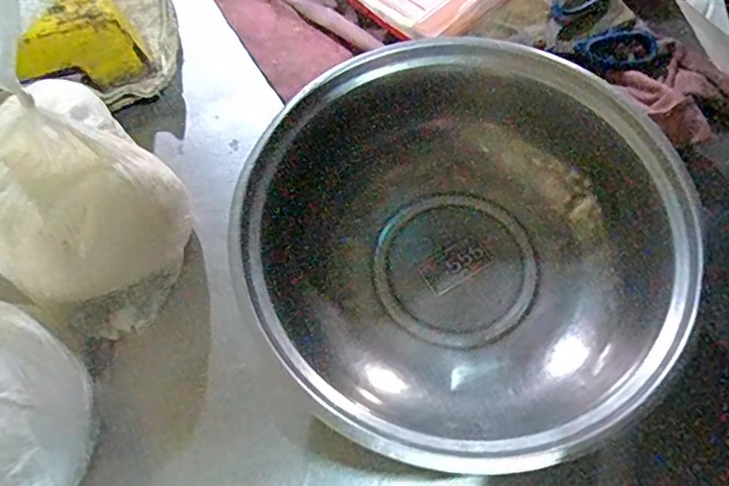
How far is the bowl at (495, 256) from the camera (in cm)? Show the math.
Edge pixels: (231, 256), (704, 256)
Real size ~ 32.0 cm
Size in pixels = 704 - 231 = 473 px
Focal length ~ 590 px
Distance = focal length * real size / size in pixels = 590 * 32.0 / 473 = 39.9 cm
